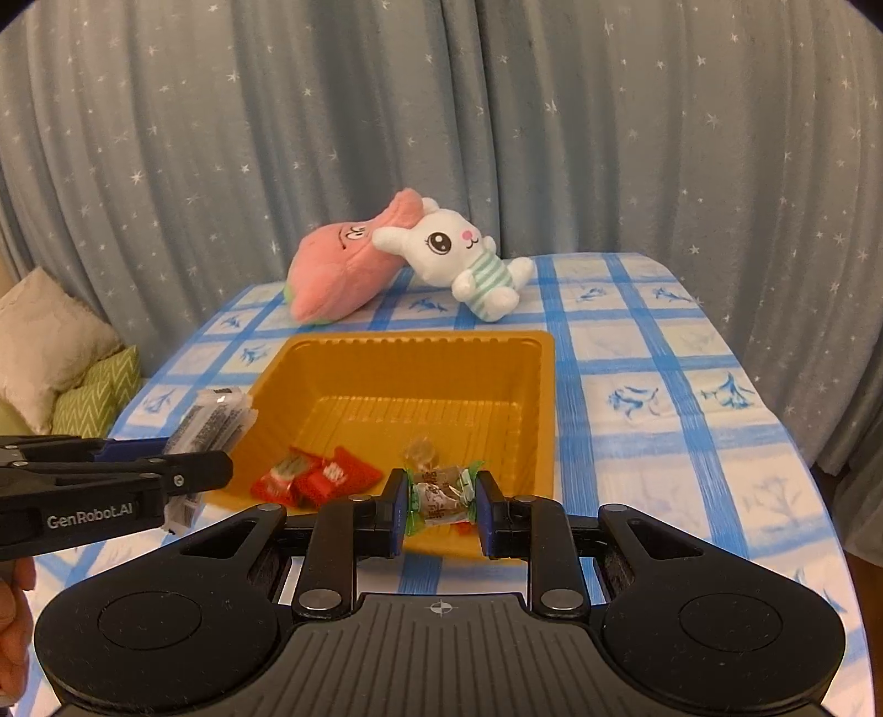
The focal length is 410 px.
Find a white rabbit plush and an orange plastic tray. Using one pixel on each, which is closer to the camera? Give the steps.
White rabbit plush: pixel (463, 256), depth ≈ 47.2 cm
Orange plastic tray: pixel (544, 386), depth ≈ 30.6 cm
Comparison: 30.6 < 47.2
Closer to the camera: orange plastic tray
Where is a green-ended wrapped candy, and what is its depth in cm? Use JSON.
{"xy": [438, 493], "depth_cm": 13.2}
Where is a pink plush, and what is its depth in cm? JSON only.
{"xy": [336, 275], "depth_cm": 50.6}
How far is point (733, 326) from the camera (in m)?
0.728
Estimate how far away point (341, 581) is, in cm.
6.2
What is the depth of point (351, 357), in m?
0.406
